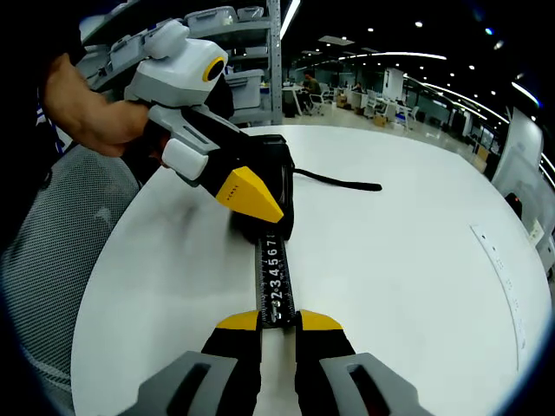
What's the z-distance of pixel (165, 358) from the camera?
About 9.2 centimetres.
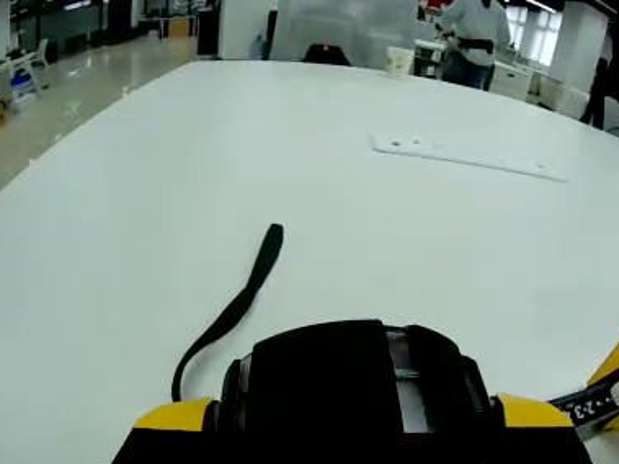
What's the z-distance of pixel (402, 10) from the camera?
About 91.8 centimetres.
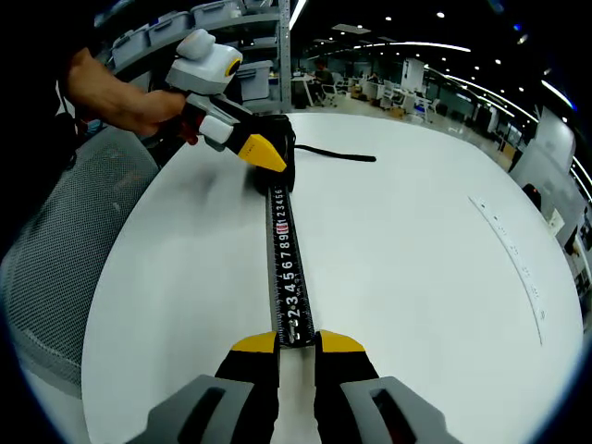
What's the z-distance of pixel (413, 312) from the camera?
About 13.6 centimetres.
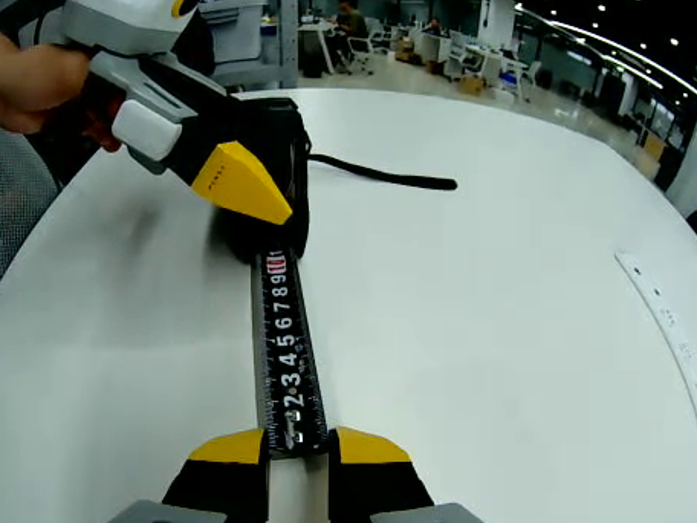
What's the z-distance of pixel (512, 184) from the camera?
About 32.5 centimetres.
